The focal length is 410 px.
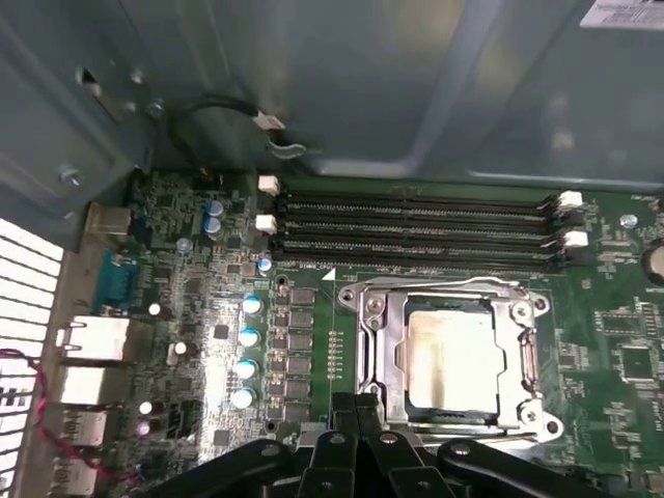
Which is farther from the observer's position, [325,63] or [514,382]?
[514,382]

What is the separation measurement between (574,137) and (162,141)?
18.2 centimetres

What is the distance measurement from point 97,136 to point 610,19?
166 mm

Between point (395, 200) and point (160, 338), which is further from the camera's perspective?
point (395, 200)

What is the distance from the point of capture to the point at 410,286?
7.81 inches

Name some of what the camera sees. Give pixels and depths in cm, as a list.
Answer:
- case wall [363,83]: 15.4 cm
- cpu cover [519,357]: 18.7 cm
- thin lever rod [457,282]: 20.0 cm

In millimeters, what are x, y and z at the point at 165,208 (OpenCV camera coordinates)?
(-83, -23, 209)

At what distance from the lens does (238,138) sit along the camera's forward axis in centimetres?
18.6

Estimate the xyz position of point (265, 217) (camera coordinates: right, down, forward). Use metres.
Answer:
(-0.029, -0.017, 0.189)

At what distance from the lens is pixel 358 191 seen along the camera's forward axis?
21.3 cm

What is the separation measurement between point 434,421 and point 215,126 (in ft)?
0.527

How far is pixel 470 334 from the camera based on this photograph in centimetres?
18.7

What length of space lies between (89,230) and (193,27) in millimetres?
99

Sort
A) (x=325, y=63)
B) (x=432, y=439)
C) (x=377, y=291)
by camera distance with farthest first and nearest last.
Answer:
(x=377, y=291) → (x=432, y=439) → (x=325, y=63)

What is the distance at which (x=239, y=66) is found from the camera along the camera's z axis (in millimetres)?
147

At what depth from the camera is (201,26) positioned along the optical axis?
0.129 meters

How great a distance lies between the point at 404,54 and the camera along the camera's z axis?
138 millimetres

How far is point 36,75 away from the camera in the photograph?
0.365 ft
